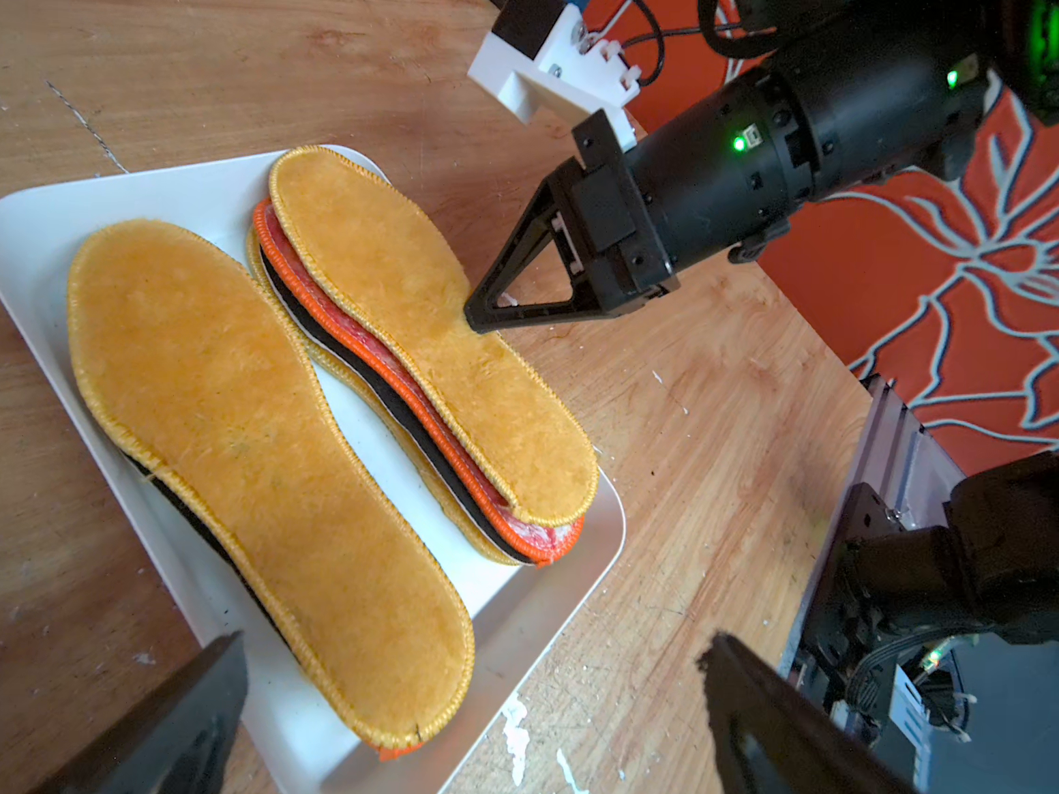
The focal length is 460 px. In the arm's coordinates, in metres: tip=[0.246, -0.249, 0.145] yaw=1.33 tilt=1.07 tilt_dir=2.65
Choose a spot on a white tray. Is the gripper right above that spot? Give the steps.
White tray: pixel (332, 777)
Where the gripper would land: (364, 671)
Gap right in the image: about 0.001 m
Gap up in the image: about -0.033 m
Image right, in the arm's axes = (cos(yaw), sin(yaw)) = (cos(1.33), sin(1.33)) = (0.238, 0.971)
Image up, in the arm's axes = (-sin(yaw), cos(yaw)) = (-0.971, 0.238)
Move = gap right * image right + gap up * image up = 0.001 * (0.238, 0.971) + (-0.033) * (-0.971, 0.238) = (0.032, -0.007) m
New position = tip + move = (0.246, -0.249) + (0.032, -0.007) = (0.278, -0.256) m
Length of the move = sqrt(0.032^2 + (-0.007)^2) = 0.033 m
Lined up (within 0.02 m)? 0.033 >= 0.02, so no
